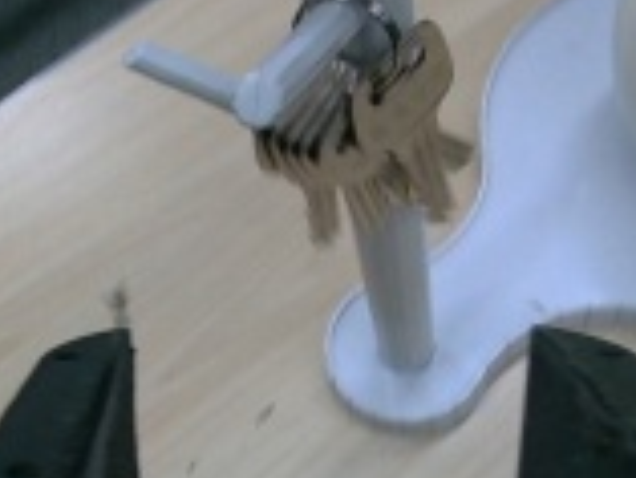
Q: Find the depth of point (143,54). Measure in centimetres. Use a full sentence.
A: Point (143,54) sits 19.4 cm from the camera.
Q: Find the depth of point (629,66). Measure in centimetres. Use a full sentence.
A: Point (629,66) sits 28.7 cm from the camera.
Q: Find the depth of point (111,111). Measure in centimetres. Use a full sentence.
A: Point (111,111) sits 41.1 cm from the camera.
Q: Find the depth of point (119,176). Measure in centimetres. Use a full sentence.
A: Point (119,176) sits 39.3 cm from the camera.
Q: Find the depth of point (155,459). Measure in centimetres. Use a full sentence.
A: Point (155,459) sits 32.5 cm from the camera.
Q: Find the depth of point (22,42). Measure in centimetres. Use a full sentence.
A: Point (22,42) sits 155.7 cm from the camera.
